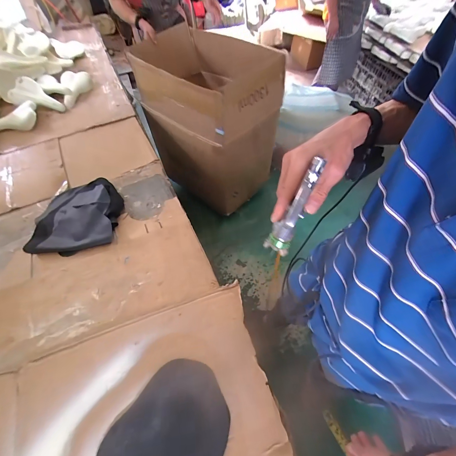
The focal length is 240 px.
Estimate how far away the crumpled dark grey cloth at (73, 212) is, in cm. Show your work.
Endpoints: (23, 246), (124, 208)
Actual size ≈ 36.3 cm
Apparent size = √((124 - 23)² + (246 - 208)²) = 108 px
Distance from the camera = focal length × actual size / apparent size = 240 × 36.3 / 108 = 80.7 cm
